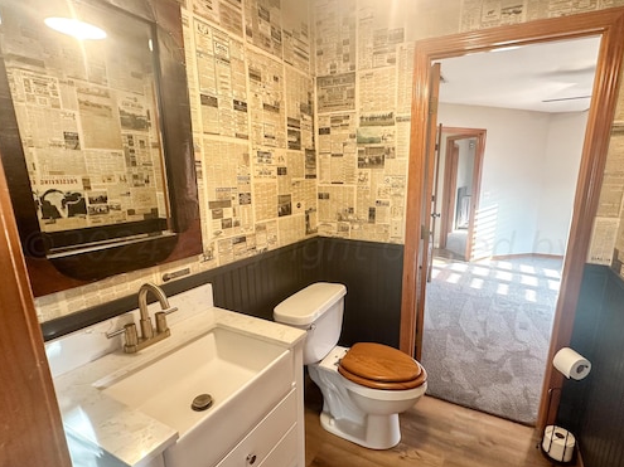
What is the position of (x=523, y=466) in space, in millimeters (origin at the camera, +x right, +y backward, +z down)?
(1018, -1408, 1119)

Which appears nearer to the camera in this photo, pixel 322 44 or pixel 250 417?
pixel 250 417

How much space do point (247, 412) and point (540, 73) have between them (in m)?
3.52

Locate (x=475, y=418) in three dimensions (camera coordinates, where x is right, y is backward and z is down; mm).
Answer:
(941, -1721, 1059)

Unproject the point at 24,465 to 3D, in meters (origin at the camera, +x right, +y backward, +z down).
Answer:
(-0.28, -0.35, 0.23)

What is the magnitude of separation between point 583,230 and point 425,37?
3.85 ft

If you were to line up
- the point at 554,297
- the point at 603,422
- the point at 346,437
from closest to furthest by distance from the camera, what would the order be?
the point at 603,422, the point at 346,437, the point at 554,297

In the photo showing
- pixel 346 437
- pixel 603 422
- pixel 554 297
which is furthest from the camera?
pixel 554 297

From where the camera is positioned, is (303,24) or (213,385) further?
(303,24)

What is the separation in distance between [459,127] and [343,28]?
3.31 meters

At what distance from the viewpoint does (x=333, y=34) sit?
1.80 m

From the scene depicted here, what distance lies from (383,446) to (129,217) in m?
1.53

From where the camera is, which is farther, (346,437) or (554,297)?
(554,297)

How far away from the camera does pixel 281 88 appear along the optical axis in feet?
5.49

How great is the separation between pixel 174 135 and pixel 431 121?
129 centimetres

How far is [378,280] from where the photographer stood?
1914 millimetres

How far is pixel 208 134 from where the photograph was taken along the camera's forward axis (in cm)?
134

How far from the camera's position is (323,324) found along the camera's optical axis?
1654 mm

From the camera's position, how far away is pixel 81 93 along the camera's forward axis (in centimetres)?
101

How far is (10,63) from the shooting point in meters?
0.88

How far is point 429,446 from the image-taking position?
1564 mm

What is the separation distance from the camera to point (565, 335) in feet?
4.69

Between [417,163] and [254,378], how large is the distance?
130 centimetres
